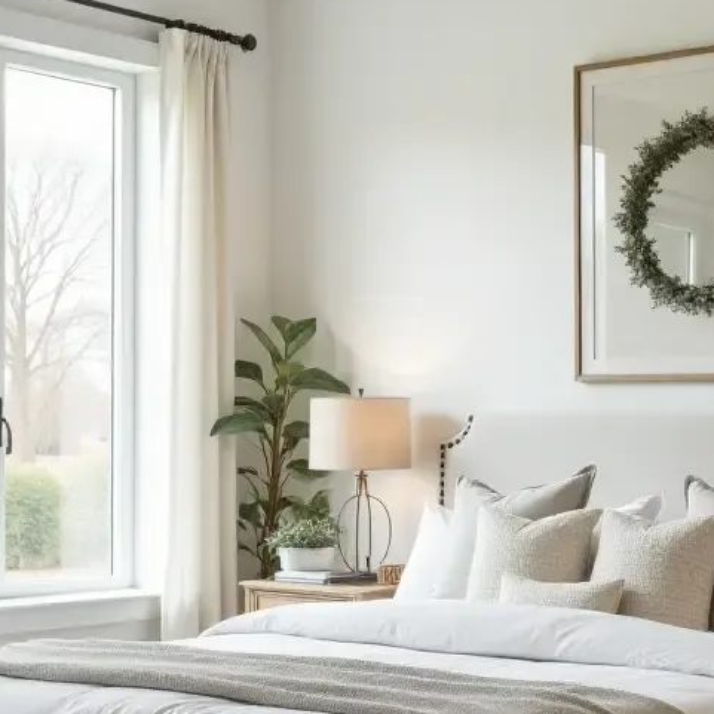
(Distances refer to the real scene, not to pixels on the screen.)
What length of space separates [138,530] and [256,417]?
587mm

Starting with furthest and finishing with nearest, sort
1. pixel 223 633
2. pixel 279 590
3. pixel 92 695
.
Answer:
pixel 279 590 → pixel 223 633 → pixel 92 695

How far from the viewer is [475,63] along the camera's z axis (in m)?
5.94

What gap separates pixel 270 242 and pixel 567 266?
1.42m

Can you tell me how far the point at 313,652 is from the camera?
4.28 m

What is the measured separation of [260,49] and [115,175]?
79 centimetres

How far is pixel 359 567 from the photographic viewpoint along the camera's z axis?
6.15 meters

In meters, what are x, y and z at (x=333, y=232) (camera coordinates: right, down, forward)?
(-0.09, -0.46, 6.38)

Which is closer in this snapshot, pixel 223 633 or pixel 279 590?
pixel 223 633

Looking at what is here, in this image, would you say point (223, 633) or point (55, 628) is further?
point (55, 628)

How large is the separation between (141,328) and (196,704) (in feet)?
9.50

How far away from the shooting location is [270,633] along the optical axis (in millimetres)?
4678

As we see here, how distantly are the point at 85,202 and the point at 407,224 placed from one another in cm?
114

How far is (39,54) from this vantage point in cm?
596

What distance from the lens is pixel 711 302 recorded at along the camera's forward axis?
16.9 feet

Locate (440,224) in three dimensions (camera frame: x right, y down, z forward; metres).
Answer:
(0.29, -0.46, 6.01)

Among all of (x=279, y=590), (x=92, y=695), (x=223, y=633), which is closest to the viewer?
(x=92, y=695)

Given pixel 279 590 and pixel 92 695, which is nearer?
pixel 92 695

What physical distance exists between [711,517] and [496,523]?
2.17 feet

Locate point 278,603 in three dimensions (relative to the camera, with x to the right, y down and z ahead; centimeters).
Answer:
(-27, 84, 584)

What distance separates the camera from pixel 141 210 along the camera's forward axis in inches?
248

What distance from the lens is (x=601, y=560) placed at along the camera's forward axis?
448 centimetres

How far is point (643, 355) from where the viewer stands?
537 centimetres
